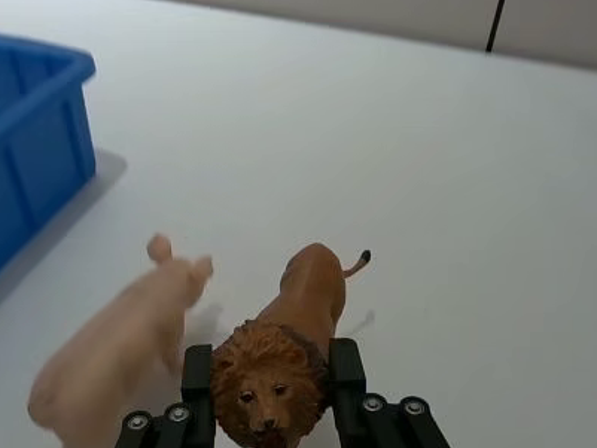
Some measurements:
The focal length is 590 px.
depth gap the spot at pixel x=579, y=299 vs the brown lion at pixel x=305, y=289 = 10.1 centimetres
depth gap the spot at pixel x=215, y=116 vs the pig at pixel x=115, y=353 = 19.7 centimetres
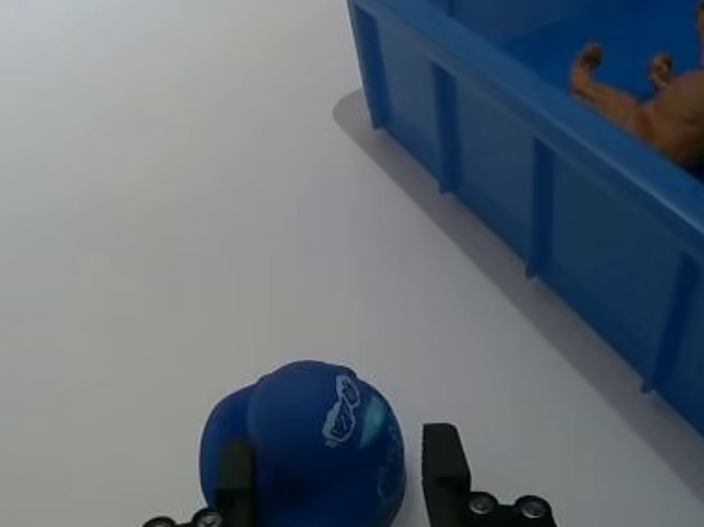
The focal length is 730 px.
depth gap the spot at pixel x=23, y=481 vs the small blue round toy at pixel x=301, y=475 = 3.1 centimetres
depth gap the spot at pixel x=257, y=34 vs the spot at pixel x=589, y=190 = 16.1 centimetres
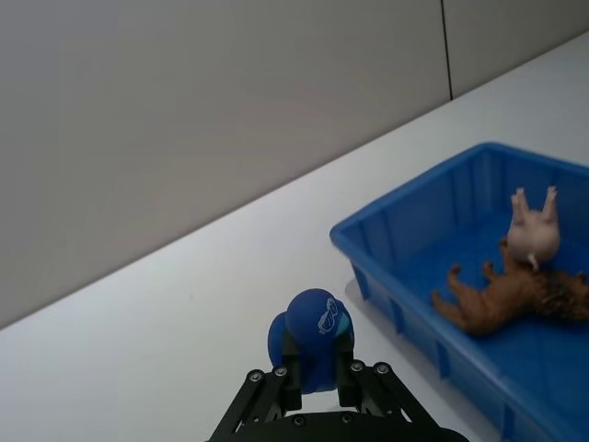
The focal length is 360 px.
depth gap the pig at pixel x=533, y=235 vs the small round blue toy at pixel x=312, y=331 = 7.4 centimetres
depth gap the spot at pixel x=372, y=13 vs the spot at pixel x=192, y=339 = 16.4 centimetres
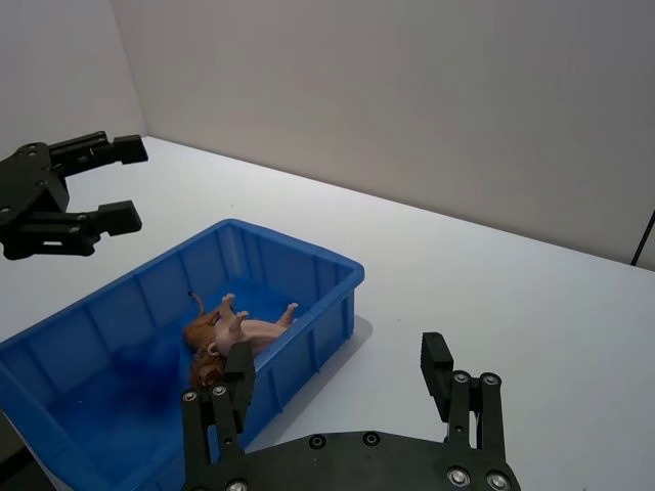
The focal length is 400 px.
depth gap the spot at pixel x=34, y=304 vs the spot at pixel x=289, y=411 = 13.3 centimetres
